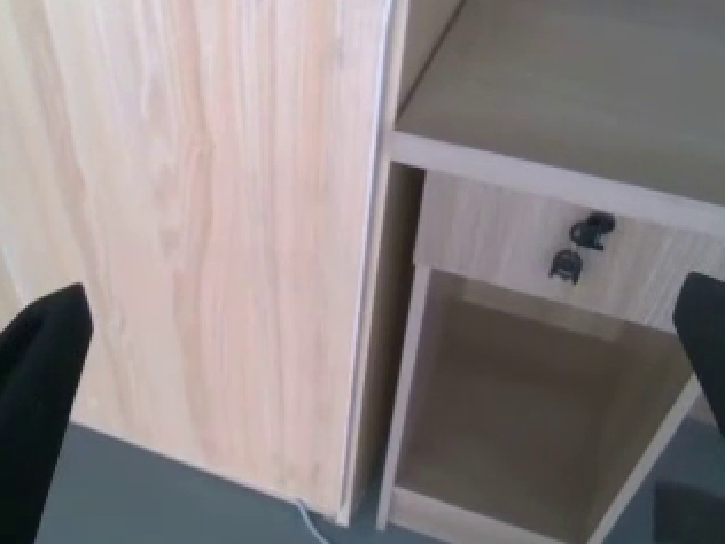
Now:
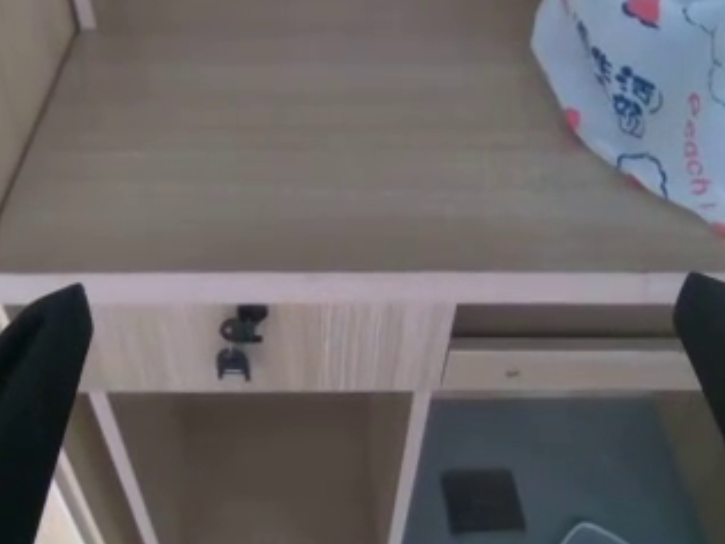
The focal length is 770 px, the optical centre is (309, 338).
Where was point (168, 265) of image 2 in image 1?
[548, 160]
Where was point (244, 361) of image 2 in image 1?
[578, 266]
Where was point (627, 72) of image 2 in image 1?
out of view
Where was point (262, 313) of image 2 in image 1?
[610, 225]
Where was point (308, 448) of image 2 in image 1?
[541, 411]
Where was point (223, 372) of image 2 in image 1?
[554, 272]
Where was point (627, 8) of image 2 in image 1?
out of view
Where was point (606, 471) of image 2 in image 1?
out of view
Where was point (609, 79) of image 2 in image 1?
out of view
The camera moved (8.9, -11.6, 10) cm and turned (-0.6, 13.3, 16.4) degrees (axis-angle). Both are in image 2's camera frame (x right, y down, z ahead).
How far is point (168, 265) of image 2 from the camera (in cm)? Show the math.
Same point in image 1: (548, 160)
Lens distortion: small
Without the rotation = (548, 160) rotated by (0.6, -13.3, -16.4) degrees = (307, 125)
Shift in y = 125 - 265 = -140 px
Pixels from centre = 125 - 338 = -213 px
Depth = (focal length × move down - pixels from centre × move ahead) / shift = (770 × (-11.6) - (-213) × 10) / (-140) = (-8932 - (-2130)) / (-140) = -6802 / (-140) = 48.6 cm
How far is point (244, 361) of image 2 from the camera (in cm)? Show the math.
Same point in image 1: (578, 266)
Lens distortion: small
Without the rotation = (578, 266) rotated by (0.6, -13.3, -16.4) degrees = (362, 217)
Shift in y = 217 - 361 = -144 px
Pixels from centre = 217 - 338 = -121 px
Depth = (focal length × move down - pixels from centre × move ahead) / shift = (770 × (-11.6) - (-121) × 10) / (-144) = (-8932 - (-1210)) / (-144) = -7722 / (-144) = 53.6 cm
